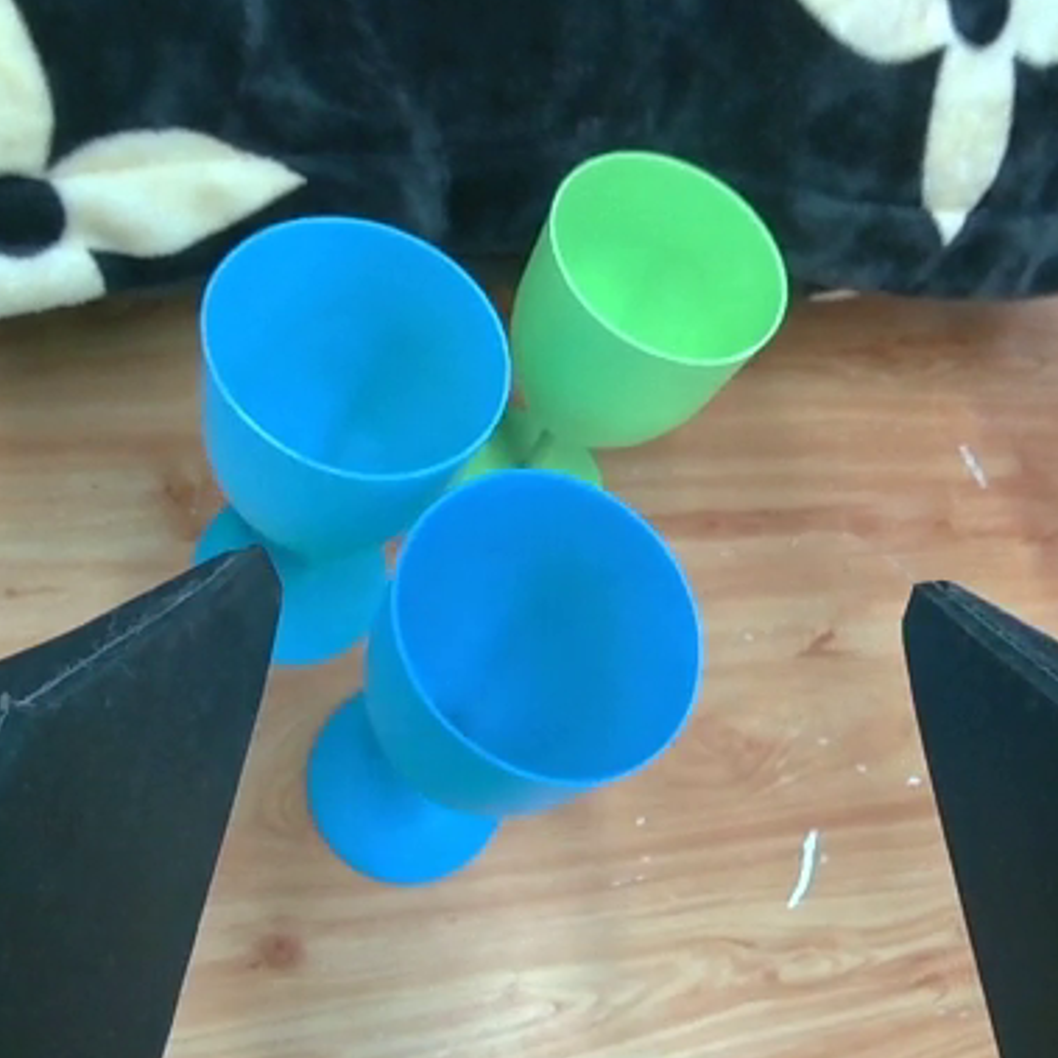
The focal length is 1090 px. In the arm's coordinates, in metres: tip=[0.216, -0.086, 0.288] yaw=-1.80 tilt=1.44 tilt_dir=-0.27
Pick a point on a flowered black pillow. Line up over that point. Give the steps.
Flowered black pillow: pixel (32, 40)
Spot straight below the gripper: (321, 914)
Error right in the image ≈ -0.136 m
Error up in the image ≈ 0.200 m
Image right, in the arm's axes = (cos(yaw), sin(yaw)) = (cos(-1.80), sin(-1.80)) = (-0.227, -0.974)
Image up, in the arm's axes = (-sin(yaw), cos(yaw)) = (0.974, -0.227)
Move = error right × image right + error up × image up = -0.136 × (-0.227, -0.974) + 0.200 × (0.974, -0.227) = (0.226, 0.087) m
Target = tip + move = (0.216, -0.086) + (0.226, 0.087) = (0.442, 0.001) m
Distance to move = √(0.226² + 0.087²) = 0.242 m
Already lined up (within 0.02 m)? 0.242 ≥ 0.02, so no
